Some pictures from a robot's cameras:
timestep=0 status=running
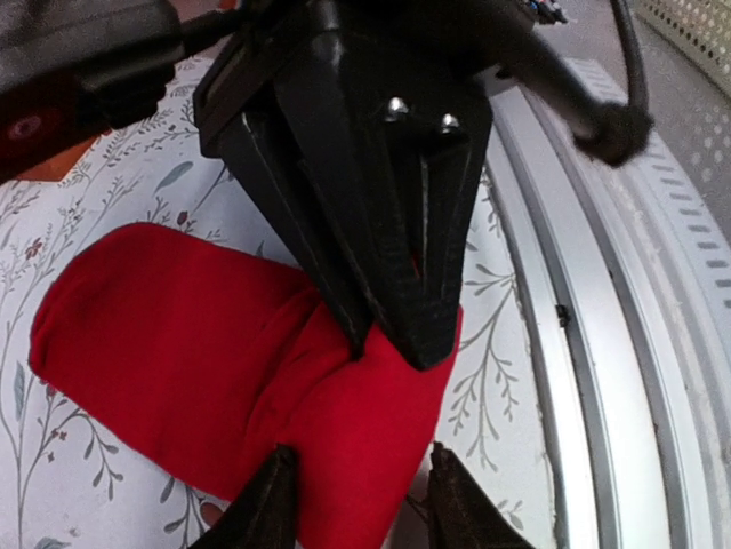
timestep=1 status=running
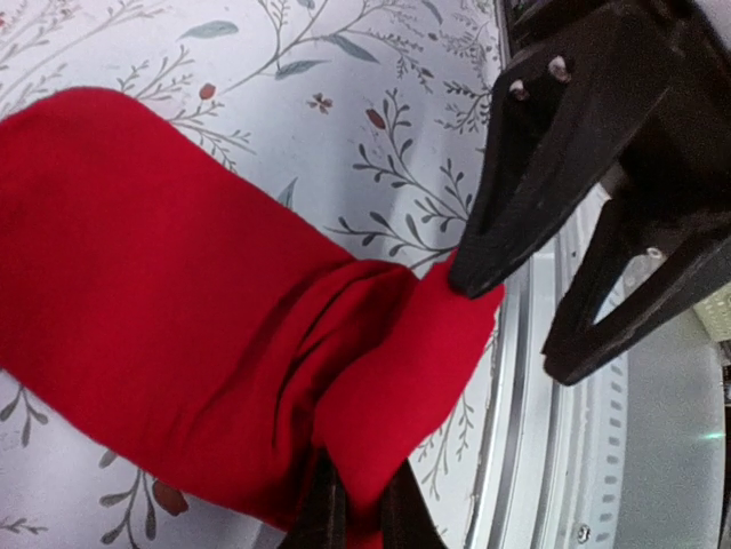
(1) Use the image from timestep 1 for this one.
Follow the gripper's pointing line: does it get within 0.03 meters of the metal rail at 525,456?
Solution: nope
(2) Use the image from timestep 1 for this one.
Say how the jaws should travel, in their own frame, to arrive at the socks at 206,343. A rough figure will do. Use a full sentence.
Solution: Seen from the gripper's frame, the fingertips reach the socks at 206,343 by moving 0.04 meters left, 0.03 meters up and 0.01 meters forward.
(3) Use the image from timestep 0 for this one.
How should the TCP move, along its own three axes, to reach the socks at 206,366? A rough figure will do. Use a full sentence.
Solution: In the end effector's own frame, reaching the socks at 206,366 takes a move of 0.05 meters left, 0.01 meters up and 0.03 meters forward.
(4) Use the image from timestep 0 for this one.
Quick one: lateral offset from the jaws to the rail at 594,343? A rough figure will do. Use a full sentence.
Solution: Measured left/right from the fingertips, the rail at 594,343 sits 0.08 meters right.
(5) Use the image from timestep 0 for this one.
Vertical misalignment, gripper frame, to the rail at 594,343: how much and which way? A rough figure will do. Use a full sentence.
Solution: The end-effector-frame vertical offset from the gripper line to the rail at 594,343 comes out to 0.01 meters up.
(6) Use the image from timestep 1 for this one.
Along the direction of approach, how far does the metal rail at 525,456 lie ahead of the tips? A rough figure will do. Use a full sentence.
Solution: The forward distance from the fingertips along the approach axis to the metal rail at 525,456 is 0.03 meters.
